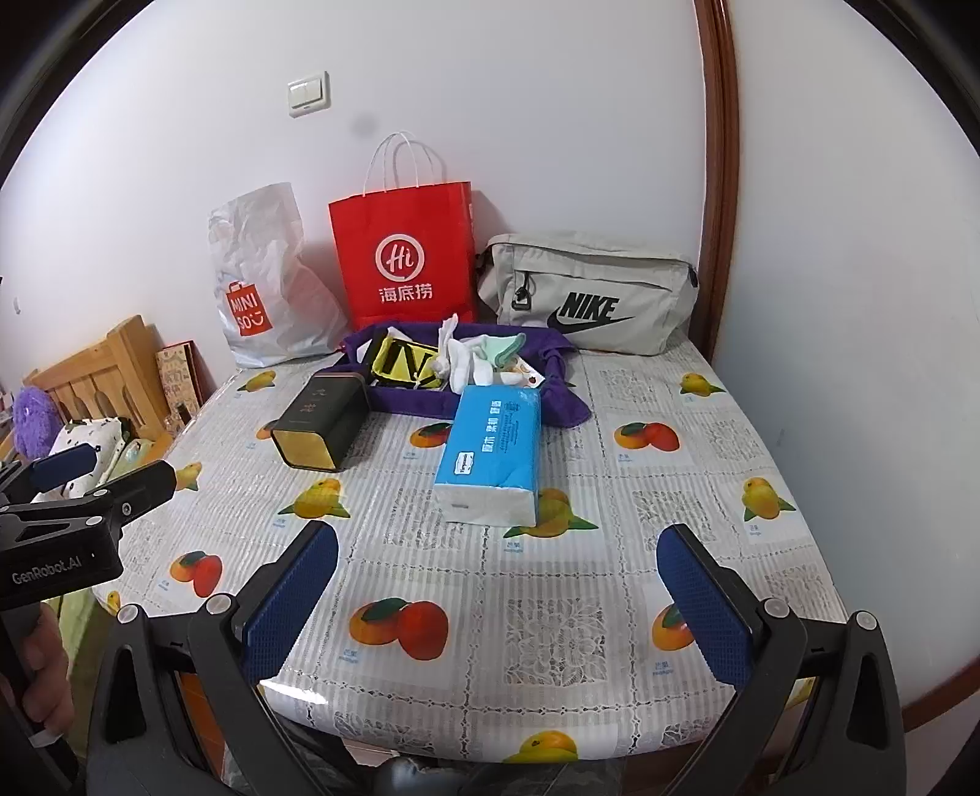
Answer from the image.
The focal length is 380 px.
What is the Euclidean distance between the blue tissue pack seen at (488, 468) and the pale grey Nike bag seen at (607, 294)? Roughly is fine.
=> 38 cm
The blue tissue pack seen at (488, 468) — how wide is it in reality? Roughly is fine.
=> 9 cm
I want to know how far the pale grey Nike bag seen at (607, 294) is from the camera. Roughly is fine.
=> 56 cm
